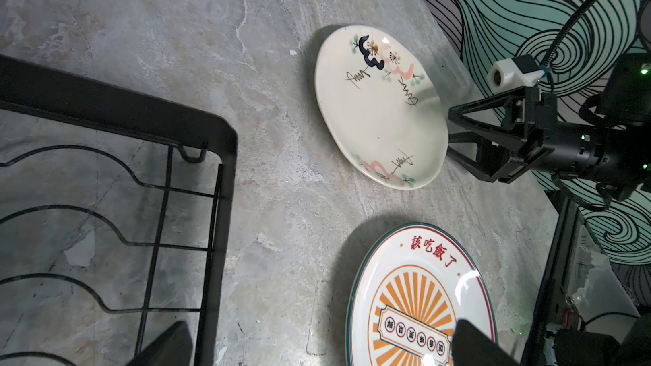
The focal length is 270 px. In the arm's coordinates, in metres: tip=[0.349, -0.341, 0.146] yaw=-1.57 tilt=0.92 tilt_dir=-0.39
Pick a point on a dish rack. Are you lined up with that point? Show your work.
Dish rack: at (1, 83)
Spot straight below the gripper: (241, 303)
Gap right in the image: about -0.145 m
Gap up in the image: about 0.105 m
Image right, in the arm's axes = (cos(yaw), sin(yaw)) = (cos(-1.57), sin(-1.57)) = (0.001, -1.000)
Image up, in the arm's axes = (-sin(yaw), cos(yaw)) = (1.000, 0.001)
Move = gap right * image right + gap up * image up = -0.145 * (0.001, -1.000) + 0.105 * (1.000, 0.001) = (0.105, 0.145) m
New position = tip + move = (0.349, -0.341) + (0.105, 0.145) = (0.454, -0.196) m
Distance to move = sqrt(0.105^2 + 0.145^2) = 0.179 m
Lined up (within 0.02 m)? 0.179 >= 0.02, so no
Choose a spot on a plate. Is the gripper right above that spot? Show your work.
Plate: at (376, 94)
Spot straight below the gripper: (241, 303)
Gap right in the image: about 0.145 m
Gap up in the image: about 0.224 m
Image right, in the arm's axes = (cos(yaw), sin(yaw)) = (cos(-1.57), sin(-1.57)) = (0.001, -1.000)
Image up, in the arm's axes = (-sin(yaw), cos(yaw)) = (1.000, 0.001)
Move = gap right * image right + gap up * image up = 0.145 * (0.001, -1.000) + 0.224 * (1.000, 0.001) = (0.224, -0.145) m
New position = tip + move = (0.349, -0.341) + (0.224, -0.145) = (0.573, -0.486) m
Distance to move = sqrt(0.224^2 + (-0.145)^2) = 0.267 m
Lined up (within 0.02 m)? 0.267 >= 0.02, so no
